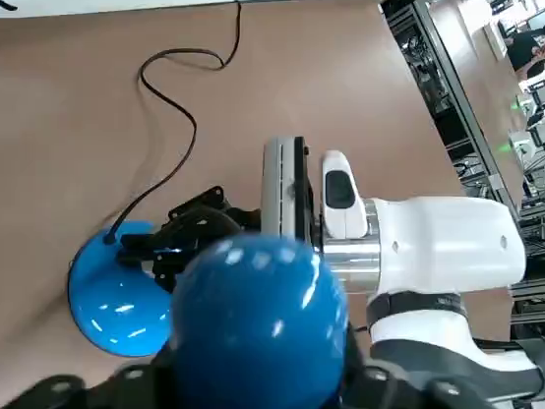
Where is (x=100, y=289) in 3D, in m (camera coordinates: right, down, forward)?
(-0.165, 0.082, 0.372)

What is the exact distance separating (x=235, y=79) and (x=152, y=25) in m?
0.143

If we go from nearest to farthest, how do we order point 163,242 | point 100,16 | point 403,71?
point 163,242 → point 100,16 → point 403,71

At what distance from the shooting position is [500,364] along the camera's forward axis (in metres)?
0.323

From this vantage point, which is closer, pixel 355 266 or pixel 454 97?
pixel 355 266

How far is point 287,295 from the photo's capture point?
0.108m

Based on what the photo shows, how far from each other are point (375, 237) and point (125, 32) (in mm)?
411

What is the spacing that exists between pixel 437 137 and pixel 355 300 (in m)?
0.837

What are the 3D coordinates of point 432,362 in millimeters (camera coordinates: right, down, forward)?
(134, 133, 311)

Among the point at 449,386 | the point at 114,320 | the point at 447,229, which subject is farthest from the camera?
the point at 114,320

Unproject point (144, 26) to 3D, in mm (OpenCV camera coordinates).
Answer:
(-171, -238, 520)

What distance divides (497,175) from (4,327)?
2.277 m

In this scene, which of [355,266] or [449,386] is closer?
[449,386]

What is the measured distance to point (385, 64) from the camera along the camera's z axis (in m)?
1.122

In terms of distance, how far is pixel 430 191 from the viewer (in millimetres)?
1091

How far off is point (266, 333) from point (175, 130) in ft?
1.444

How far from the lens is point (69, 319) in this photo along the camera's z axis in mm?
353

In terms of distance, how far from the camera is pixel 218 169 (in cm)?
53.7

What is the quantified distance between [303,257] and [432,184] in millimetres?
1102

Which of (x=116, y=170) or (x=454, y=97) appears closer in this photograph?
(x=116, y=170)

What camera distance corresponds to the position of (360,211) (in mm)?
303

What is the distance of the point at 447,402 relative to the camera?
3.54 inches

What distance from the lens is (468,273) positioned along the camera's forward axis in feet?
0.990
